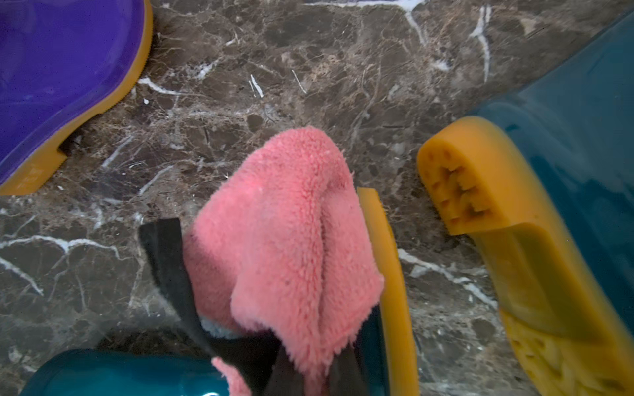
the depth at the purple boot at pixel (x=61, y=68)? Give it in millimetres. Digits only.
193

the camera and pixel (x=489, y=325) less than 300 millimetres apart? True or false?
True.

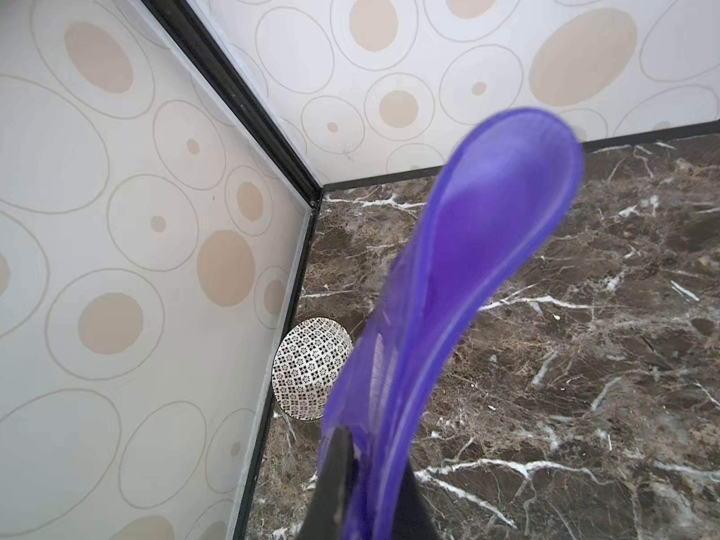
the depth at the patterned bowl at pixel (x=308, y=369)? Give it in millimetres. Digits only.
368

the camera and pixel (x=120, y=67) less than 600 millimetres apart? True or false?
True.

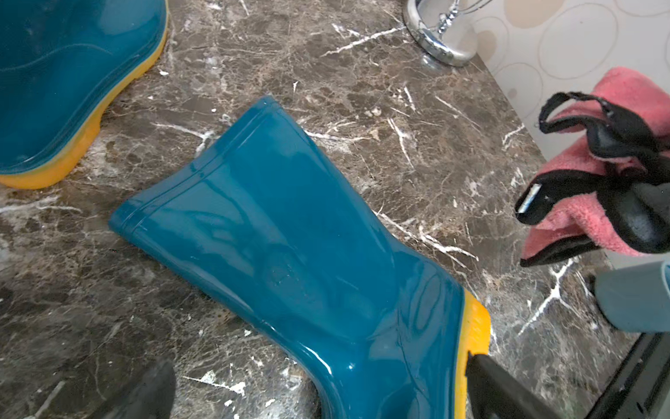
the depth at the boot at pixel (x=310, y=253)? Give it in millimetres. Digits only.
245

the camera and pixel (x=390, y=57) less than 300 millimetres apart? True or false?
False.

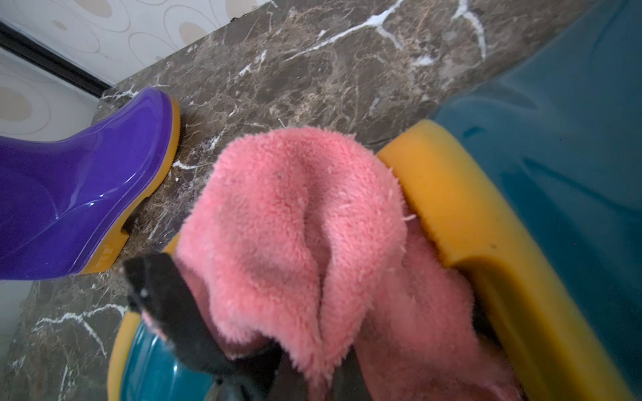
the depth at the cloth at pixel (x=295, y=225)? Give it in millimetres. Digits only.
74

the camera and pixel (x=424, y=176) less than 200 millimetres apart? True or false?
True.

